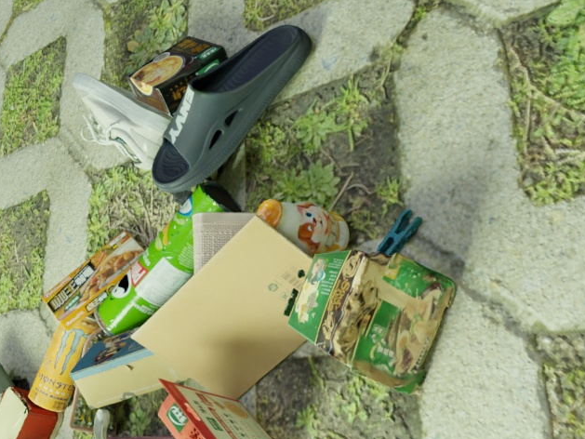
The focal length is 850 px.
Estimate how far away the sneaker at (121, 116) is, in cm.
128.1
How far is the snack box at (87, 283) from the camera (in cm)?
119.0
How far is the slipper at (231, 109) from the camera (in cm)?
105.9
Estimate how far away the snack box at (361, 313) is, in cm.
82.9
